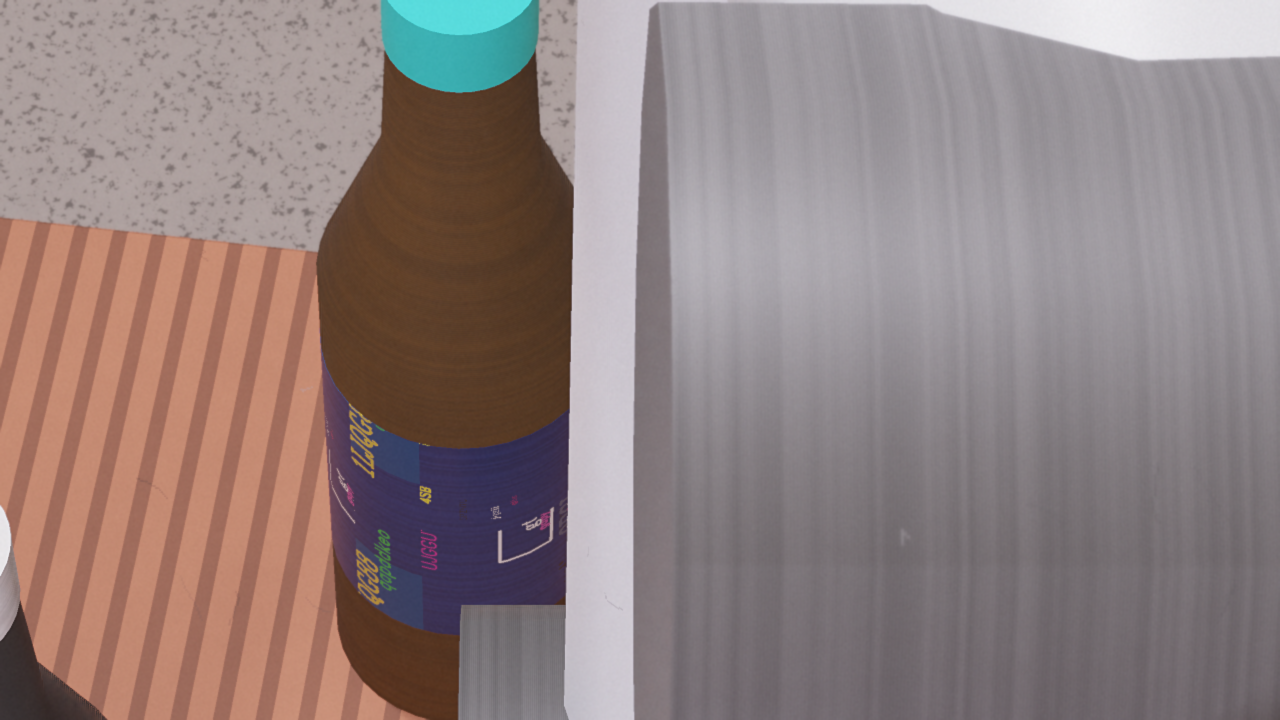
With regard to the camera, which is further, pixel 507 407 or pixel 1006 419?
pixel 507 407

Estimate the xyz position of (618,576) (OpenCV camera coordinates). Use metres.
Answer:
(-0.003, 0.033, 0.601)

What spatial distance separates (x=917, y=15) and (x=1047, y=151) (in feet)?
0.094

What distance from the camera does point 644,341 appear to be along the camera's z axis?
1.455 ft

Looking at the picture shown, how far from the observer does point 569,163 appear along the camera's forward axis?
2.206 metres

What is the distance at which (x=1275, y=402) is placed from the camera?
14.74 inches

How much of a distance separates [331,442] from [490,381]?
6.4 centimetres

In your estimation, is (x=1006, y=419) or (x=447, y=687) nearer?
(x=1006, y=419)

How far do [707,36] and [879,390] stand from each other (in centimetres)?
4.8

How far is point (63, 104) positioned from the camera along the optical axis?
221.8 cm

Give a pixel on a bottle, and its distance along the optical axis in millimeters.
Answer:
[447, 350], 798 millimeters

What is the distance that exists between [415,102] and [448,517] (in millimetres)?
120

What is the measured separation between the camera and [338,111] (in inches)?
87.45

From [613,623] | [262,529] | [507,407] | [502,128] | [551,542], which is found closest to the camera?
[613,623]

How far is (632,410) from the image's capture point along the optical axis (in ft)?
1.899

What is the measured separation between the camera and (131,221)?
85.57 inches

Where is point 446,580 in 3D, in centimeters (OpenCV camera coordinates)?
(-4.2, 4.8, 86.5)

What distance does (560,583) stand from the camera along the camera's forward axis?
2.901 ft
